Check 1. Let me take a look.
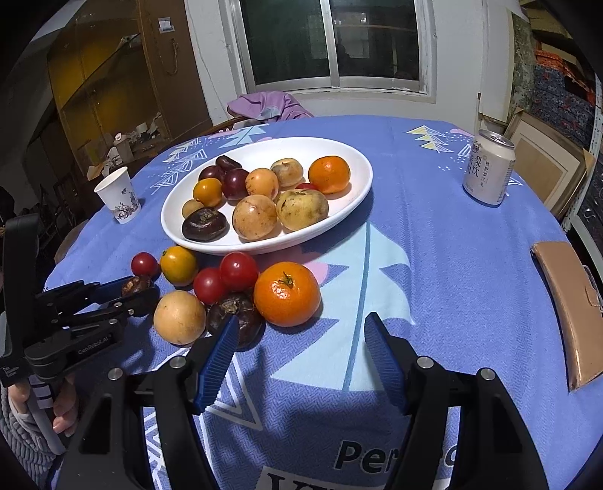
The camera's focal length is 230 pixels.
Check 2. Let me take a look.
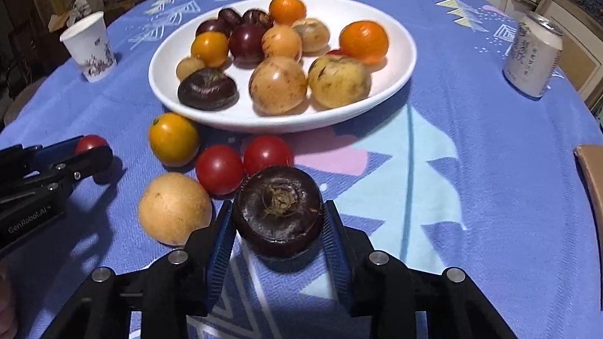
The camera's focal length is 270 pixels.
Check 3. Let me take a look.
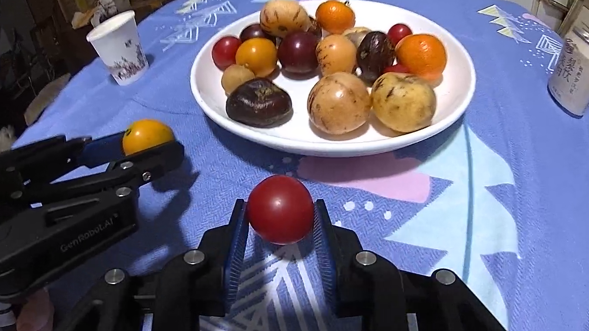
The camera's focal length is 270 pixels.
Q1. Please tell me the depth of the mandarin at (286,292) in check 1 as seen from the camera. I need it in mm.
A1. roughly 142 mm

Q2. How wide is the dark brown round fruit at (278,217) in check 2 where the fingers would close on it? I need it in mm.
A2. roughly 40 mm

